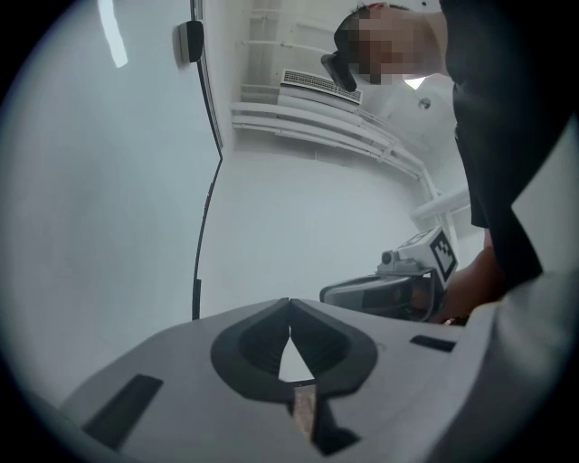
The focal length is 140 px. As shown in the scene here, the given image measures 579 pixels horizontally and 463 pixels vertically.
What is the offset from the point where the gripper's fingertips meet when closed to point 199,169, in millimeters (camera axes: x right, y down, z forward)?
(-338, -281, 315)

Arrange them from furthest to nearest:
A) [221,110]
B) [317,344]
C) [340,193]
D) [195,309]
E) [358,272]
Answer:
[340,193], [358,272], [221,110], [195,309], [317,344]

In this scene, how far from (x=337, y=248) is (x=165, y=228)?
139.3 cm

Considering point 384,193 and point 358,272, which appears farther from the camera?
point 384,193

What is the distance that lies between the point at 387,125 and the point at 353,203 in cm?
143.7

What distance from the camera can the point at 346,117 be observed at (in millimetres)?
1280

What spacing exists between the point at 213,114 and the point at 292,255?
1.46m

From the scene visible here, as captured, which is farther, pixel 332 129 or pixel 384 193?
pixel 384 193

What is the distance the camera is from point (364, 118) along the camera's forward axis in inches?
58.98

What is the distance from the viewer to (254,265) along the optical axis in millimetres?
1175

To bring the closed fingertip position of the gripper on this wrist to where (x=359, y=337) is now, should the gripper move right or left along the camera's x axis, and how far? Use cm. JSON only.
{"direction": "right", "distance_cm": 2.2}

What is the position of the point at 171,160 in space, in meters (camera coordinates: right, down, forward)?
(-0.312, -0.188, 0.271)

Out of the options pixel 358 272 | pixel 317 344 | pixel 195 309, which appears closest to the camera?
pixel 317 344

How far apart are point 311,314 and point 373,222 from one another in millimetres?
1877

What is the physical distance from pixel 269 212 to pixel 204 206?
2.848 ft

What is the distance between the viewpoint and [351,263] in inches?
53.70

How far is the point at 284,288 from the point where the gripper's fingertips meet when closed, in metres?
1.15

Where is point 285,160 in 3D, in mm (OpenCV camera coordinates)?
(-50, -906, 1633)

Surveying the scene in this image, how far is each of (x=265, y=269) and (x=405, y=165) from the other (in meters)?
2.59

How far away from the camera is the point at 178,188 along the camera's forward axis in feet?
1.08

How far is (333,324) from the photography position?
60 mm

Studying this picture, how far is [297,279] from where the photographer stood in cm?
120.8

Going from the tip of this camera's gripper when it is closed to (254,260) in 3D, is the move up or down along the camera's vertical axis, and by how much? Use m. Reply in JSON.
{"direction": "down", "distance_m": 0.213}

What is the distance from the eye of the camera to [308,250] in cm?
131.6

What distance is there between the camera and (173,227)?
1.074ft

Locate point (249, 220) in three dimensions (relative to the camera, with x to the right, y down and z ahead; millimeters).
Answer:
(-390, -108, 1296)

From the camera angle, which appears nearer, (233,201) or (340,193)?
(233,201)
